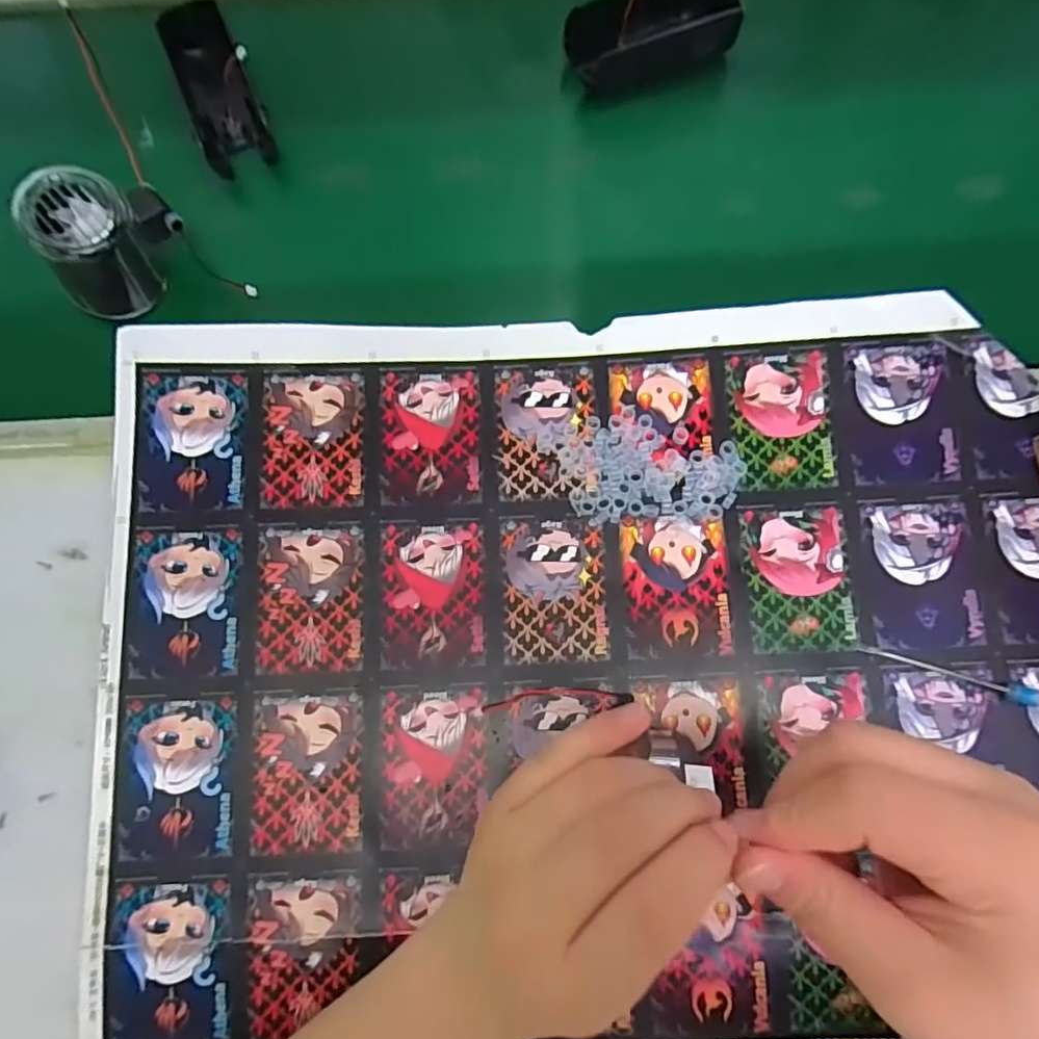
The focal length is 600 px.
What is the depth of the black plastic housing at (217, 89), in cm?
38.5
